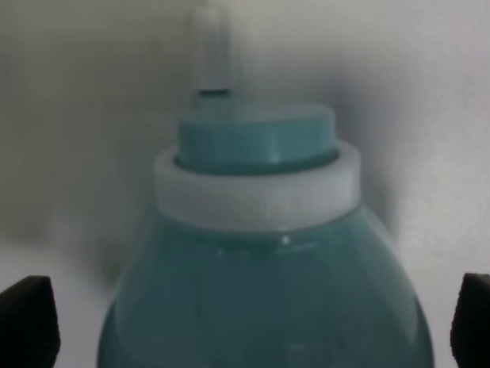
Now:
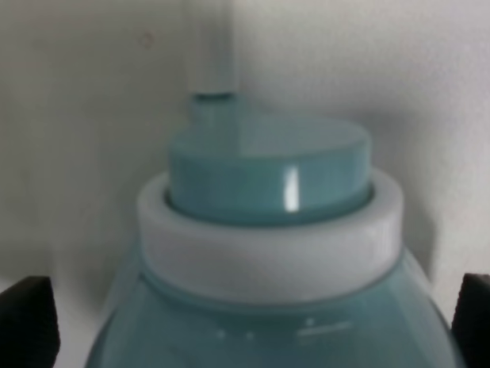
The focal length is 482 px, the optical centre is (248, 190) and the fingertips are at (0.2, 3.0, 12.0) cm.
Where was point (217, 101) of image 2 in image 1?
[217, 96]
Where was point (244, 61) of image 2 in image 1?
[239, 66]
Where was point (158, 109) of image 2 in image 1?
[167, 109]
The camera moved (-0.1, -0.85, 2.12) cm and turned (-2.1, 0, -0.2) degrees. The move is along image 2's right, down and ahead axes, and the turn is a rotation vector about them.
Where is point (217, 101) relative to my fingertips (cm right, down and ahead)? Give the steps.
In image 1: (217, 96)
Lens distortion: small, but the shift is too small to rely on once the turn is undone
Depth by eye ≈ 11.6 cm
Right of the camera = (x - centre x) * depth / focal length = (217 - 248) * 11.6 / 482 = -0.7 cm
Down from the camera = (y - centre y) * depth / focal length = (101 - 190) * 11.6 / 482 = -2.1 cm
From the fingertips = (right, down, depth) - fingertips = (-0.7, -2.1, 11.6) - (0.2, 3.0, 12.0) = (-0.9, -5.1, -0.4) cm
If I closed now, would that point be between the fingertips? no
